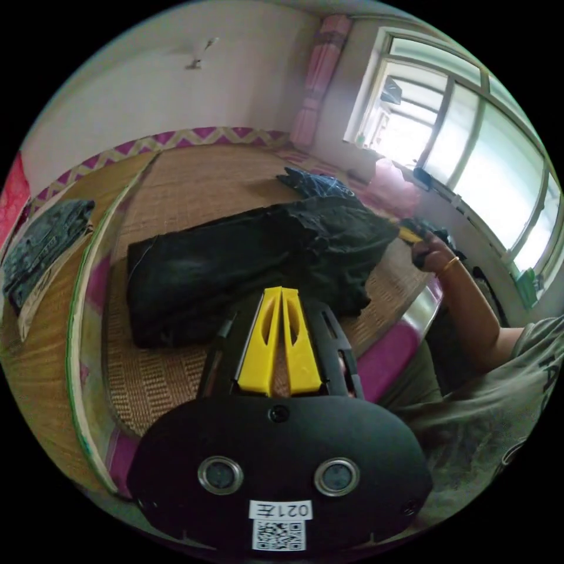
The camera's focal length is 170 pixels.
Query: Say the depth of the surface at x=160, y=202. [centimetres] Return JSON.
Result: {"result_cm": 47}
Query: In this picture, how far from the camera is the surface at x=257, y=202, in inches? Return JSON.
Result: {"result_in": 23}
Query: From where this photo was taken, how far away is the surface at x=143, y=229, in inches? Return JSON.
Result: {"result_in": 15}
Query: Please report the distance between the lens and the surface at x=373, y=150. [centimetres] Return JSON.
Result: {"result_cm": 117}
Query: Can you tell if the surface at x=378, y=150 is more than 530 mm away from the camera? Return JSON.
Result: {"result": true}
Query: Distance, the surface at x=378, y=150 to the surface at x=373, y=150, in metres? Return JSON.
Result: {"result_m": 0.09}
